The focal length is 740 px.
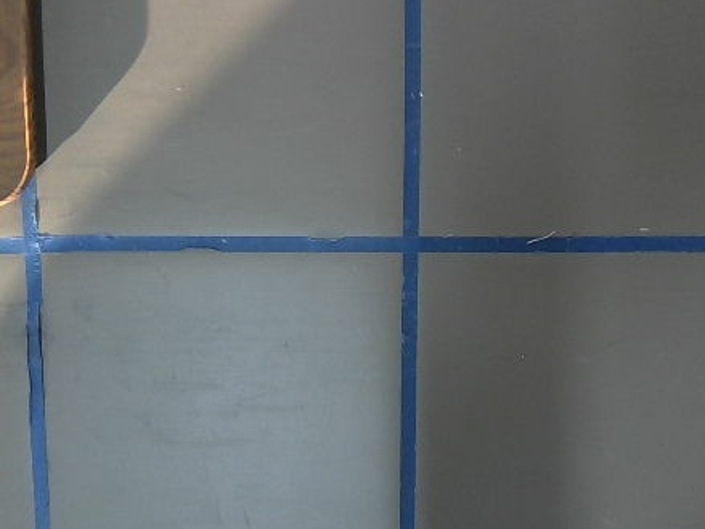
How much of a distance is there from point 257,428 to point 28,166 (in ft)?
0.708

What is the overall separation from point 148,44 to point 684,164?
0.339 m

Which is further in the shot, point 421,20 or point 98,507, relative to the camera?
point 98,507

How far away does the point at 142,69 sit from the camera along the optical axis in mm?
466

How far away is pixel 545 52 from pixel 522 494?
279mm

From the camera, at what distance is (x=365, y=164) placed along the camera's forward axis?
1.525ft

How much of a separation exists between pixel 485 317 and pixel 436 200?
81mm

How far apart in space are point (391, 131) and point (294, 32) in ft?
0.275

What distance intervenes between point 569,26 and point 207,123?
22.9 centimetres

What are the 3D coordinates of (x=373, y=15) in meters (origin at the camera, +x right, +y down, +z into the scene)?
(0.013, -0.152, 0.458)

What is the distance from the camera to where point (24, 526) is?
0.491 m

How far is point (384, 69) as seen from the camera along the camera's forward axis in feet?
1.510

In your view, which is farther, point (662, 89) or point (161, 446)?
point (161, 446)

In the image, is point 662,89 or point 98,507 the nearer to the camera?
point 662,89

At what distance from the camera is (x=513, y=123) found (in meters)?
0.459

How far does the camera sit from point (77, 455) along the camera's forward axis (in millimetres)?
486

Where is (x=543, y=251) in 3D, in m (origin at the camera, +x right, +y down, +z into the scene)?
(0.120, -0.008, 0.464)

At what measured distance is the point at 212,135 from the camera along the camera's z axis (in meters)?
0.467

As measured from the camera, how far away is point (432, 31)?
458 mm

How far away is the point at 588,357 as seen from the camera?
0.468 metres

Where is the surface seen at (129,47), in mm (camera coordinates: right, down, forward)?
(-138, -134, 466)
